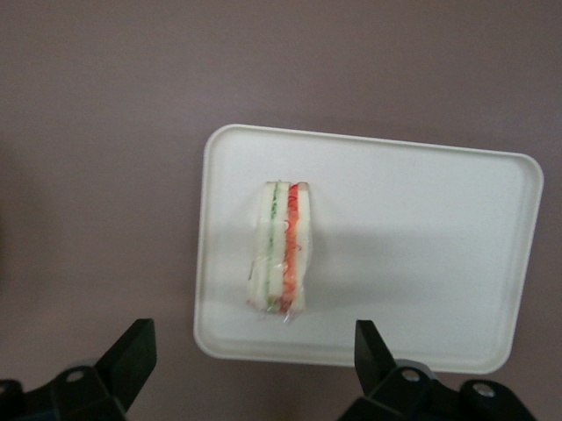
Operator: I need the actual distance from the tray at <421, 237> to the spot at pixel <510, 347>, not the on-screen one. I need it in centimeters.
Robot: 18.5
Operator: I'd like the distance from the camera to the tray at <421, 237>. I need it in centimeters.
Robot: 39.4
Operator: Is it the case that the spot at pixel <475, 396> is closer to the camera than the spot at pixel <52, 22>? Return a boolean.
Robot: true
Operator: distance from the spot at pixel <288, 104> to the spot at pixel <81, 281> (centimeters)?
Robot: 30.9
Operator: What's the range from the camera to the spot at pixel <288, 104> (centimeters)?
Robot: 37.0
Operator: i need the depth for the spot at pixel <81, 281>
I need it in centimeters.
Robot: 38.9
Operator: So how far is the spot at pixel <52, 22> from the spot at pixel <475, 396> (centimeters)?
Robot: 46.2
Operator: Using depth, how far is the spot at pixel <430, 317> from the spot at pixel <541, 168> (centimeters)?
Robot: 21.4
